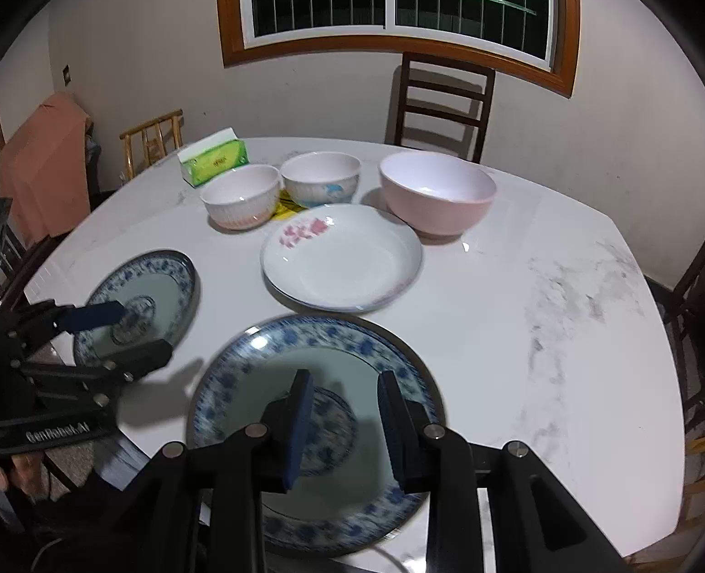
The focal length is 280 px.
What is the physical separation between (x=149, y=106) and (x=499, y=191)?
189.1 centimetres

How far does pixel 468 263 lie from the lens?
0.320 meters

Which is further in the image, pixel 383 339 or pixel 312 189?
pixel 312 189

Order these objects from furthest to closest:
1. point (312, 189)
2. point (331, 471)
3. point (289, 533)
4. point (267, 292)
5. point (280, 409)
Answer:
1. point (312, 189)
2. point (267, 292)
3. point (331, 471)
4. point (289, 533)
5. point (280, 409)

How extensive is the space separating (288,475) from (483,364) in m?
0.217

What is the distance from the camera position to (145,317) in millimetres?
255

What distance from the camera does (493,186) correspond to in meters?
0.303

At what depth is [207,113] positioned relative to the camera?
113.5 cm

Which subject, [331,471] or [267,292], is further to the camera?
[267,292]

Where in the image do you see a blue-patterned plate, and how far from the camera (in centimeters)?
[376, 348], 22.5 centimeters

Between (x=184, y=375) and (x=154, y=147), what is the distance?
63.55 inches

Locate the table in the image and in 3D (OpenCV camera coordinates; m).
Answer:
(553, 333), at (0.224, 0.049, 0.249)

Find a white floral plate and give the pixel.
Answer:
[344,260]

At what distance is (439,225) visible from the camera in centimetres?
29.9

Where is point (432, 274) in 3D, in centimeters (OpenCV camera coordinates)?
(9.0, -1.4, 30.6)

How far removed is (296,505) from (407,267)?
24.5cm

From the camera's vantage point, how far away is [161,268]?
30.0 cm

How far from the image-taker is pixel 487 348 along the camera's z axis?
240mm

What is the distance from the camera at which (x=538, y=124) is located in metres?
0.818

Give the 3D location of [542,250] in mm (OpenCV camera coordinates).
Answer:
(283, -57, 347)
